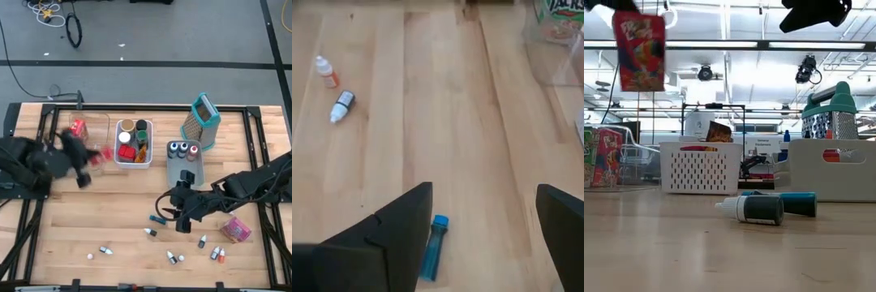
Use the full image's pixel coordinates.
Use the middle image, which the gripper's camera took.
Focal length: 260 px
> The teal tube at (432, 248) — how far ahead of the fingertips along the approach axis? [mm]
Around 118 millimeters to go.
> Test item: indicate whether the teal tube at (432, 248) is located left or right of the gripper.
Confirmed: left.
